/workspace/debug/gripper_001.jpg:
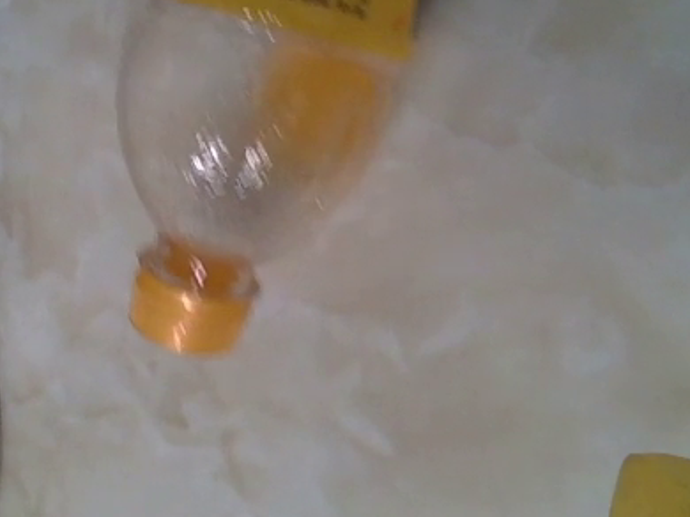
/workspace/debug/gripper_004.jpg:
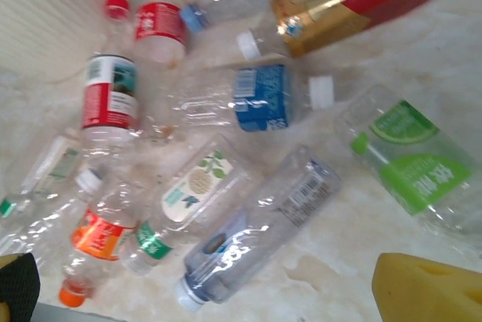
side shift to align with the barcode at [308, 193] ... 8.6 centimeters right.
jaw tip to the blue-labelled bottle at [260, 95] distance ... 23.6 centimeters.
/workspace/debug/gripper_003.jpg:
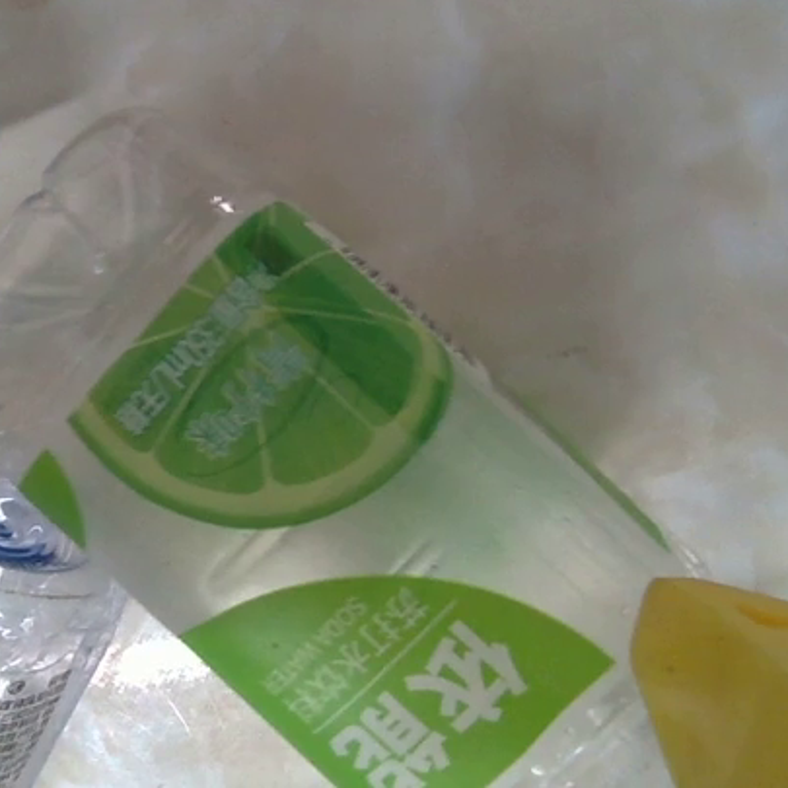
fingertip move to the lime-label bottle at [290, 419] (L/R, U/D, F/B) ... 0.1 centimeters left, 2.2 centimeters up and 1.0 centimeters forward.
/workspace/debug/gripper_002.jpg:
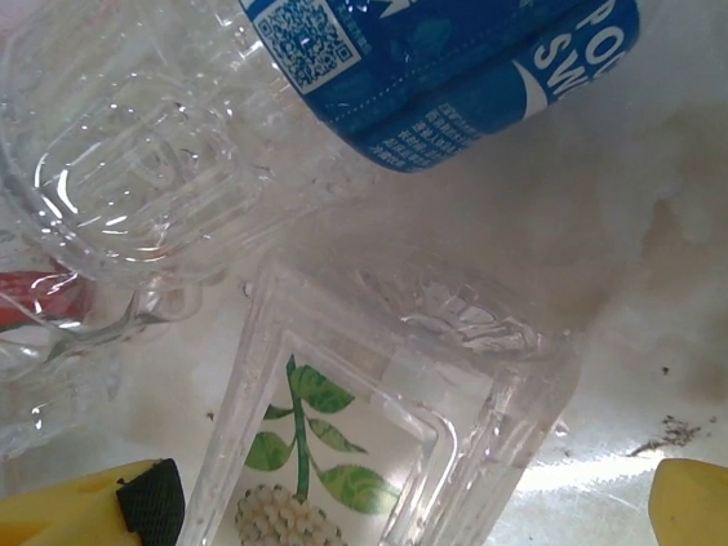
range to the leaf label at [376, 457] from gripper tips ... 2.1 centimeters.
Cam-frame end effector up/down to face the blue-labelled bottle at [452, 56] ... Up.
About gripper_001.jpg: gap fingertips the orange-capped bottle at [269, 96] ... 8.3 centimeters.
